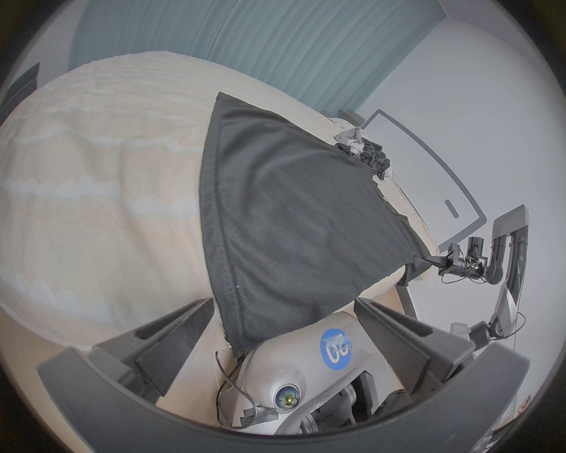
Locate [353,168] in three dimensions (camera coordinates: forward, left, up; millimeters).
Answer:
(469, -243, 197)

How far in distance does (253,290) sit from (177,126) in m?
0.209

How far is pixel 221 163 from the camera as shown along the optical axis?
0.142 metres

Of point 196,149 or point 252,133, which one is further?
point 252,133

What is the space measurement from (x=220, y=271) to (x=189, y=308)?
0.031 meters

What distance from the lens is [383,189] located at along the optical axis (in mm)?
663

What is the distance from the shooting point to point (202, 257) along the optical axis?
3.65 inches

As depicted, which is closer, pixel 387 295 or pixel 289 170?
pixel 289 170

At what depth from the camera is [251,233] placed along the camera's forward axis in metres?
0.119

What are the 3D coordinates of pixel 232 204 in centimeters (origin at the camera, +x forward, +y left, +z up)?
(12.2, 4.0, 1.9)

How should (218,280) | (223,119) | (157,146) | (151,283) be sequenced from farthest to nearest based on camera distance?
(223,119), (157,146), (218,280), (151,283)

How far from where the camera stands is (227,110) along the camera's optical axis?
8.82 inches

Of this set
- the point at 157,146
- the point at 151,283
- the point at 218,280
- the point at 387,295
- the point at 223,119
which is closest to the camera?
the point at 151,283

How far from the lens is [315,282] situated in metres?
0.136

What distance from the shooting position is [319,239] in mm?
162

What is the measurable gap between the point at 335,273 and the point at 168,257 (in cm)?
15.2

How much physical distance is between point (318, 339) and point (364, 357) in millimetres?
155

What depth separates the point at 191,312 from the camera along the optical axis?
6.7cm

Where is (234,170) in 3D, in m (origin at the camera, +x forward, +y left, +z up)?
(0.145, 0.048, 0.057)

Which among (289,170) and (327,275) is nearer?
(327,275)

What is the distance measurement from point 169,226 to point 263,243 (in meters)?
0.070

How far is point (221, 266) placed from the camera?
9.7 cm

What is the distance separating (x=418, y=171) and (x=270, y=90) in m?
1.282
